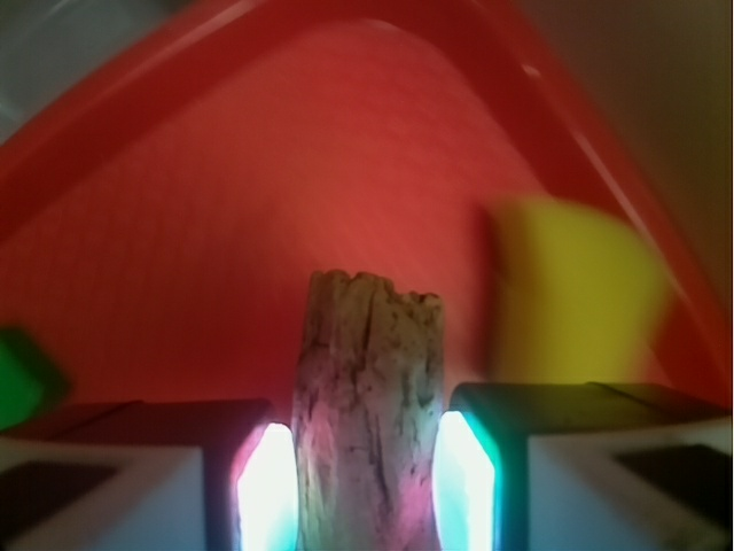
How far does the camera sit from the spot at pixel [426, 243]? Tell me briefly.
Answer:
119 millimeters.
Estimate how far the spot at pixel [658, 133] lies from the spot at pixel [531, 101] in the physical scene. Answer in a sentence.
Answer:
They're about 56 millimeters apart.
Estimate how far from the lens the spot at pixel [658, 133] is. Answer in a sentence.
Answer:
I'd say 125 millimeters.
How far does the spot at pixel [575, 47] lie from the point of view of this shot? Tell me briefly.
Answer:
About 124 millimeters from the camera.
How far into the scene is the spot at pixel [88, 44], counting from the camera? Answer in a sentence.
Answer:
It's roughly 122 millimeters from the lens.
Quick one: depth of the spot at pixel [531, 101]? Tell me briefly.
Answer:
Depth: 112 millimeters.
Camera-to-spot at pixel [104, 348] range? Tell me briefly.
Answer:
Around 116 millimeters.
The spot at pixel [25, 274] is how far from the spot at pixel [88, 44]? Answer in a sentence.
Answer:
The distance is about 83 millimeters.
